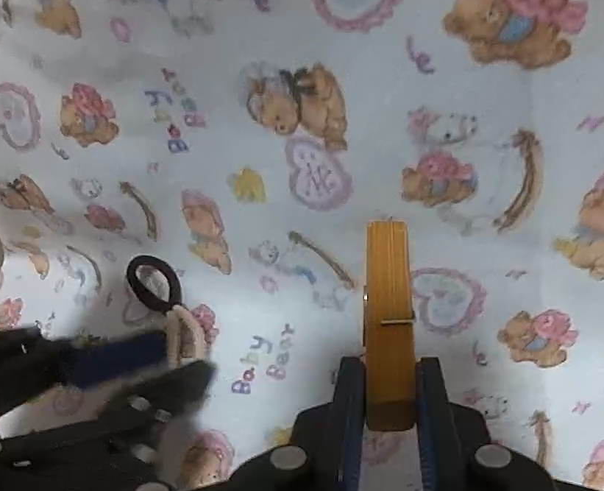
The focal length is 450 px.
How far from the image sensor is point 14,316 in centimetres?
27.3

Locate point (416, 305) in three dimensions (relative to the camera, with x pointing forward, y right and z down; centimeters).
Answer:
(18.4, 4.7, 2.5)

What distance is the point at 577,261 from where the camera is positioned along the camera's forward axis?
5.29 inches

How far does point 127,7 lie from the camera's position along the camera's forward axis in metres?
0.125

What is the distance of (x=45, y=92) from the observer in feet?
0.540

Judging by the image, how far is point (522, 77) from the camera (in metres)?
0.098

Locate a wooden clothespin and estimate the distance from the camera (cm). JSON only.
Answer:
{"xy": [389, 324], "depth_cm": 12.2}

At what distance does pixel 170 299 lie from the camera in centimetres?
23.3

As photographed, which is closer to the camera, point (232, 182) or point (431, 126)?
point (431, 126)

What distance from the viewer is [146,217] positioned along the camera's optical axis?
21.0 centimetres

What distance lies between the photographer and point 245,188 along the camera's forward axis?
0.575ft

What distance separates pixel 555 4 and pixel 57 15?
16.3 cm

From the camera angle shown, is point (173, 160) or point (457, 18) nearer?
point (457, 18)

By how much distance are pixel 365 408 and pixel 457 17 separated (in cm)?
9.9

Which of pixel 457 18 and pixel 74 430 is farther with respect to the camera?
pixel 74 430

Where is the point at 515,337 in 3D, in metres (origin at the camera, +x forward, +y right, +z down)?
(0.168, 0.087, 0.038)

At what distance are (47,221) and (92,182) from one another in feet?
0.187

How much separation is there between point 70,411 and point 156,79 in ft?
0.583
